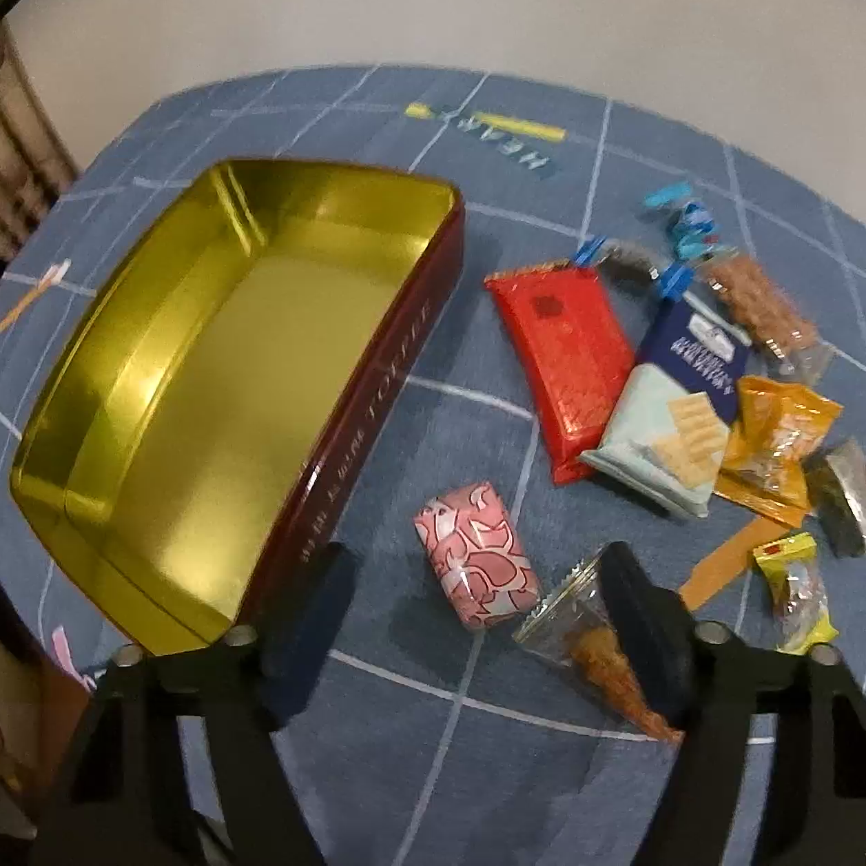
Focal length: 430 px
Input: Working up from the photo's lower edge, would the red packet at 574,351 be met later than the pink snack pack? Return JSON.
Output: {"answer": "yes"}
Input: A card covers exactly one half of the image, right or left. Which half must it be if the red packet at 574,351 is showing? Return JSON.
Output: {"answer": "left"}
Input: For the red packet at 574,351 to come early in a sideways sweep across the picture, which side should the sweep start on, left or right? Return JSON.
Output: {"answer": "right"}
